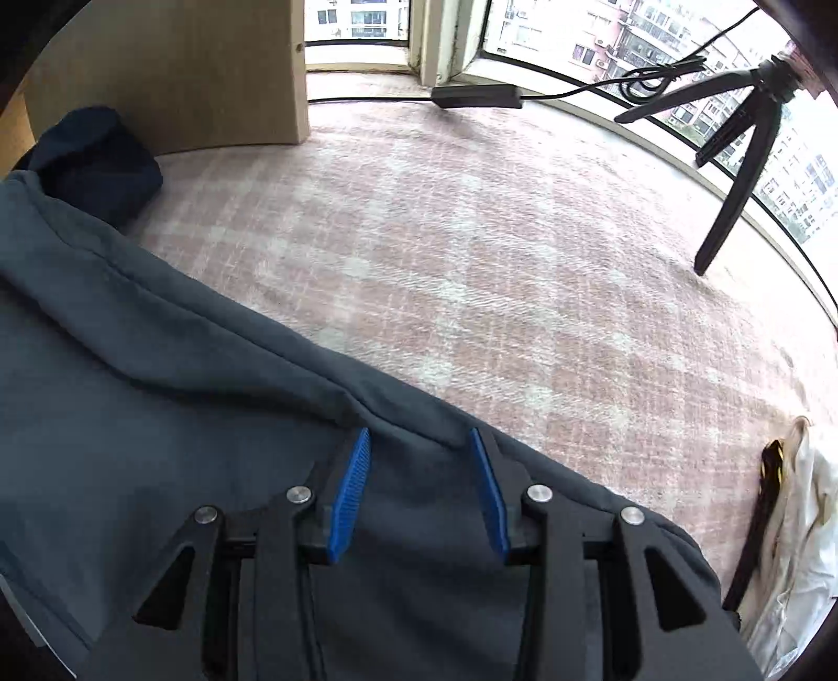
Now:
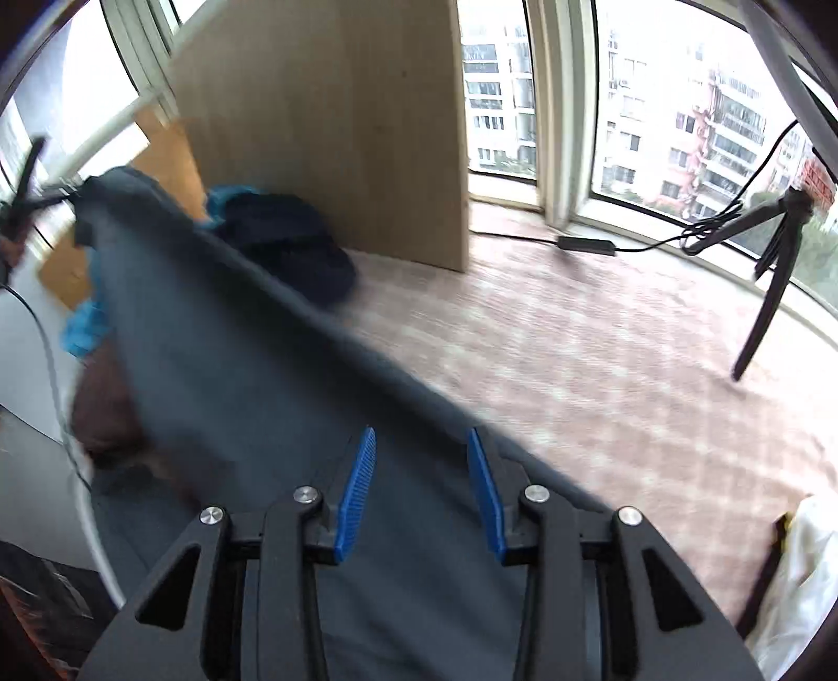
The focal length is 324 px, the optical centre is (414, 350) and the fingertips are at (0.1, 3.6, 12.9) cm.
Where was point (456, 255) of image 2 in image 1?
[289, 126]
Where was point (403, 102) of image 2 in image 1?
out of view
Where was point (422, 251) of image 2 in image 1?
[247, 131]
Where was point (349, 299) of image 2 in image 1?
[148, 211]
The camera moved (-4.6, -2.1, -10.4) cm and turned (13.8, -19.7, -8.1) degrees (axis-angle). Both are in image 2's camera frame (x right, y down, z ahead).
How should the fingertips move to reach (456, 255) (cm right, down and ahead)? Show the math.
In image 1: (289, 126)
Lens distortion: too large to triangulate
Depth ≈ 32.2 cm
Right of the camera ≈ 4.4 cm
Down from the camera ≈ -9.8 cm
Offset = (right, down, depth) − fingertips = (4.4, -9.8, 32.2) − (0.1, 3.6, 12.9) = (4.3, -13.4, 19.3) cm
Between the fingers? no
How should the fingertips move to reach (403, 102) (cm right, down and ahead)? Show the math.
In image 1: out of view, so can't triangulate
Depth ≈ 21.5 cm
Right of the camera ≈ -0.9 cm
Down from the camera ≈ -21.1 cm
Offset = (right, down, depth) − fingertips = (-0.9, -21.1, 21.5) − (0.1, 3.6, 12.9) = (-1.0, -24.7, 8.6) cm
Between the fingers? no
